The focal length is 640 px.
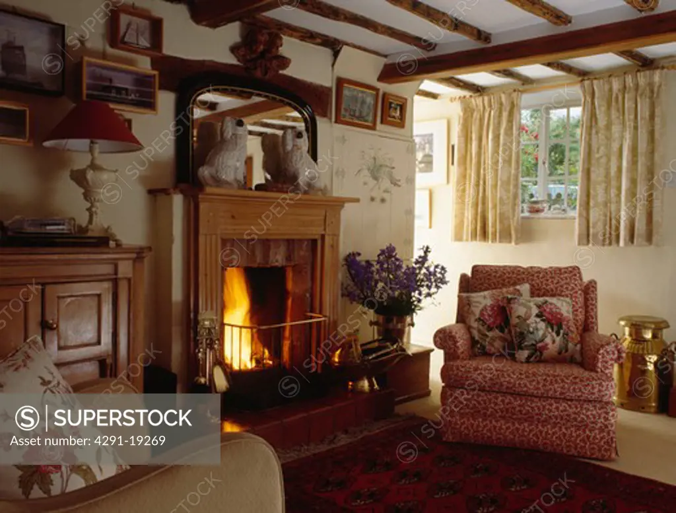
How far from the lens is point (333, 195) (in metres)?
4.18

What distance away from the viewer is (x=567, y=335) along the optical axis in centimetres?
349

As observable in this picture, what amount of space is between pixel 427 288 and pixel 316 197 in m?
1.06

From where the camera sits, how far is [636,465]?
3195mm

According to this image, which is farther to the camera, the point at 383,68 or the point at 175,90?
the point at 383,68

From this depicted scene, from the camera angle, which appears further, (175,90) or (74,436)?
(175,90)

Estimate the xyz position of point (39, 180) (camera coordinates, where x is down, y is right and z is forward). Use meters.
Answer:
(-0.33, -1.31, 2.82)

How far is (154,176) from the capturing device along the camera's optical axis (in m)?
3.24

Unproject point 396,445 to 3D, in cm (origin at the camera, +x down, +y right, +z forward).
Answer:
(100, 31, 338)

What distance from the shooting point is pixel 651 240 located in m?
4.48

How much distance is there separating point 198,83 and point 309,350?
1686mm

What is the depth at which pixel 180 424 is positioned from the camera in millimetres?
3152

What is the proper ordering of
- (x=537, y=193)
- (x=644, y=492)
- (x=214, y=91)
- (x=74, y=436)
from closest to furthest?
(x=74, y=436) → (x=644, y=492) → (x=214, y=91) → (x=537, y=193)

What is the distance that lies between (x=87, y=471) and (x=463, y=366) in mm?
2534

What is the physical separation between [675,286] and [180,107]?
3.50m

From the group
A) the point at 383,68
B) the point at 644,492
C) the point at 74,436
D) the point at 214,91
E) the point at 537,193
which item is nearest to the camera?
the point at 74,436

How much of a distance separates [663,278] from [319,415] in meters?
2.70

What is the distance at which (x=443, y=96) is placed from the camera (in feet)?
18.7

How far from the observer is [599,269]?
483 centimetres

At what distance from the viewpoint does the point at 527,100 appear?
17.3 ft

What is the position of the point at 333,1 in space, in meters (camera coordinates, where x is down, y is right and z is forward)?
(-1.36, -0.02, 3.41)

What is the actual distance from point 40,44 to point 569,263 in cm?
394

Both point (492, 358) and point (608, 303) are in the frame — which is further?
point (608, 303)
